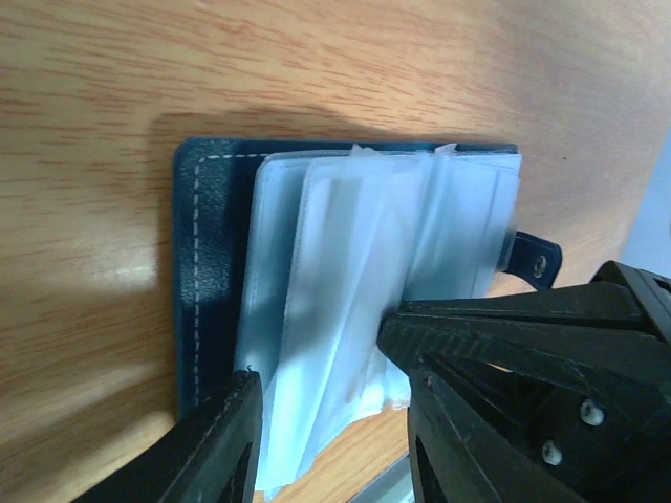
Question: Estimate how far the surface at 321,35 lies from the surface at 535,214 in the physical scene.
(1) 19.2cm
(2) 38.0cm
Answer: 1

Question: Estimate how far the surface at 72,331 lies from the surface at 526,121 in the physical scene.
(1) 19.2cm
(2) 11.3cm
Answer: 1

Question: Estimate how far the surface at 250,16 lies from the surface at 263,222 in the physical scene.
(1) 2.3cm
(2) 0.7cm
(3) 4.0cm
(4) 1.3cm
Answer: 3

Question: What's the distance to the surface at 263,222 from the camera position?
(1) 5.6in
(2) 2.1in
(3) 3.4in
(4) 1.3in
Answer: 3

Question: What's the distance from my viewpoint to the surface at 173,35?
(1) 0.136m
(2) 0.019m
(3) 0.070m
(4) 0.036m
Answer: 3

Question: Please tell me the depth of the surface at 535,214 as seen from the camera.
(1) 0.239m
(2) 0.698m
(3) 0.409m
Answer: 1

